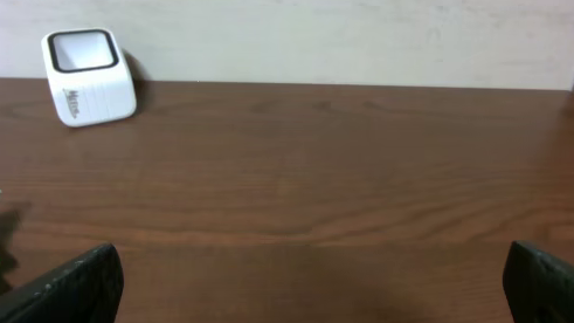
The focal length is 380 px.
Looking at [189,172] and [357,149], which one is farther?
[357,149]

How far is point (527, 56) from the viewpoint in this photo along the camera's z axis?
0.601m

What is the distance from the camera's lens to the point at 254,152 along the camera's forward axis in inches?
17.25

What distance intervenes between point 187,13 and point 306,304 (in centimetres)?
44.4

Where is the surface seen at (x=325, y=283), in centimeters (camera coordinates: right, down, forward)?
(3.0, 9.2, 29.1)

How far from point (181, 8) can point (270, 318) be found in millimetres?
449

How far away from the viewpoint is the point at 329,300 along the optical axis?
0.279 metres

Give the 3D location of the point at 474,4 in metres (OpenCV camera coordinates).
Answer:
(0.287, -0.241, 0.551)

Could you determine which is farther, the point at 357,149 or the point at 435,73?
the point at 435,73

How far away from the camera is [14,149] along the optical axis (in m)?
0.431

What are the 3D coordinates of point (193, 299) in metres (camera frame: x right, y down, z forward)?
(-0.066, 0.097, 0.279)

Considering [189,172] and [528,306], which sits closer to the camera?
[528,306]

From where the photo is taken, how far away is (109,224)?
1.108 feet

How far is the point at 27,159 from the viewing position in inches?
16.31

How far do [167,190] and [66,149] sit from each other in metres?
0.146

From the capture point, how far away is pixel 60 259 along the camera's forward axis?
1.003 ft

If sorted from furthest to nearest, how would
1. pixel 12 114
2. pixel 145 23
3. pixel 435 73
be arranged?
pixel 435 73 → pixel 145 23 → pixel 12 114

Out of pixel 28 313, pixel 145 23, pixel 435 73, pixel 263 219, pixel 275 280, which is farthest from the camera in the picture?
pixel 435 73

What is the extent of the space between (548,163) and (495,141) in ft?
0.219

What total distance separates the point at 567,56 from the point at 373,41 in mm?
343

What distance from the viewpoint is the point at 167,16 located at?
547 millimetres

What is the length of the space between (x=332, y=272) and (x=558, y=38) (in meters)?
0.578

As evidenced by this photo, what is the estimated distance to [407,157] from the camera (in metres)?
0.441
